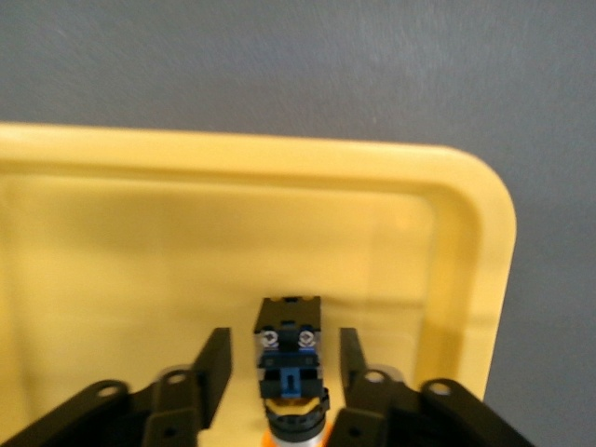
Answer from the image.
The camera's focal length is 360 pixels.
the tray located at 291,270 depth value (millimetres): 186
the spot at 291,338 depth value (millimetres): 155
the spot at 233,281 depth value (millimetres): 187
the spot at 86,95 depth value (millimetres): 167
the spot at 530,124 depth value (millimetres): 168
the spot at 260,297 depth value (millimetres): 189
